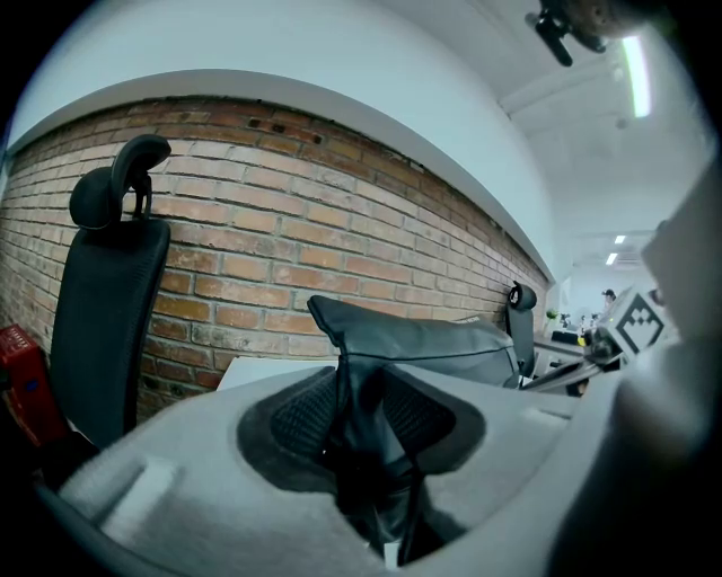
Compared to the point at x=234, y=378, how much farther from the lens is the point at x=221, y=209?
52 mm.
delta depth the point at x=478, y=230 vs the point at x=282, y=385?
658 mm.
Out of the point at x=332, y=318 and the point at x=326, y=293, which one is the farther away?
The point at x=326, y=293.
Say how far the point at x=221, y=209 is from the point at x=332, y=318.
423 mm.
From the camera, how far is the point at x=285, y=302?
394 mm.
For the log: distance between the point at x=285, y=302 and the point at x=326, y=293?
104 mm.
